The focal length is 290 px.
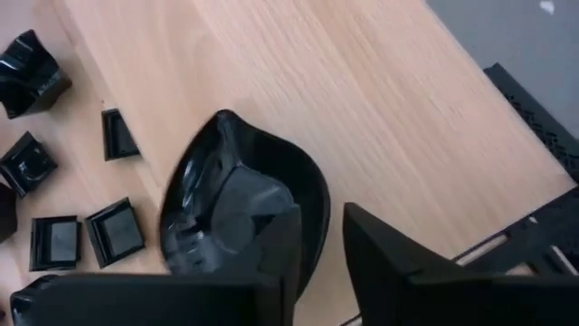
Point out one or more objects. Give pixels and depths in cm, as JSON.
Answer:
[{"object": "round dish", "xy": [244, 213], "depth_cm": 14.5}]

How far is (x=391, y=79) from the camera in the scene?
17.1 centimetres

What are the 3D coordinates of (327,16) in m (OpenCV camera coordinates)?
(0.023, -0.093, 0.186)

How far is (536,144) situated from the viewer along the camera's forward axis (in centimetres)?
15.0

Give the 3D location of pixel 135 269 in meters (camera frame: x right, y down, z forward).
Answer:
(-0.185, 0.124, 0.351)

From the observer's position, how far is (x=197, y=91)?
19.8 cm

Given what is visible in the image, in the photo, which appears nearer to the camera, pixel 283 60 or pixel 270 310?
pixel 270 310

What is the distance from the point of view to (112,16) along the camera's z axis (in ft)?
0.718

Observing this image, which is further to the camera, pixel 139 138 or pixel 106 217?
pixel 106 217

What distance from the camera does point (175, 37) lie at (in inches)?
8.22

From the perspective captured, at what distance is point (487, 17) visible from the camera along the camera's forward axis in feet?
2.926

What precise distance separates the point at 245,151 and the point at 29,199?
414mm

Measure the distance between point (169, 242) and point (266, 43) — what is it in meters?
0.134

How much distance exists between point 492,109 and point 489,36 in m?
0.949

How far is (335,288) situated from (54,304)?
0.143 meters

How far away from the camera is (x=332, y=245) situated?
165 millimetres

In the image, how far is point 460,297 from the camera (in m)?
0.043

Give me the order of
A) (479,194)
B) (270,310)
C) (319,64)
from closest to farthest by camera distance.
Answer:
(270,310), (479,194), (319,64)
